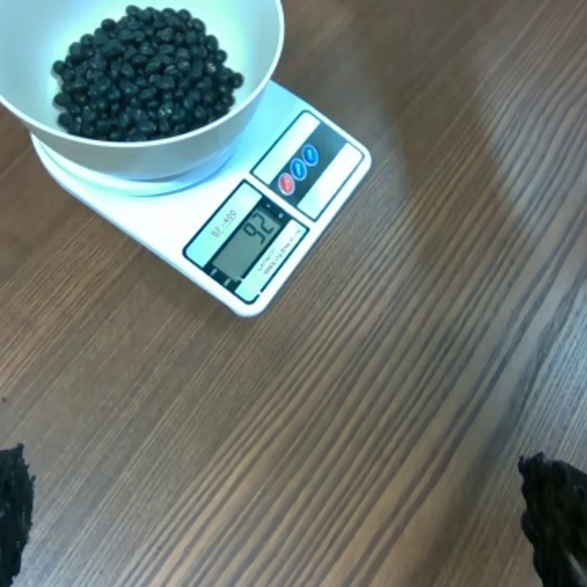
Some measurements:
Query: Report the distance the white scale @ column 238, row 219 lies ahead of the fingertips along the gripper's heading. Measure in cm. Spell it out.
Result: twenty-six centimetres
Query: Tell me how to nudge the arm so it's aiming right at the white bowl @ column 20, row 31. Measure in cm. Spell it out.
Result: left: sixteen centimetres; up: eight centimetres
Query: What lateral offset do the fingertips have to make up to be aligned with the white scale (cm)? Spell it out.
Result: left: three centimetres
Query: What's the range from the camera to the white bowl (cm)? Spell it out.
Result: thirty-one centimetres
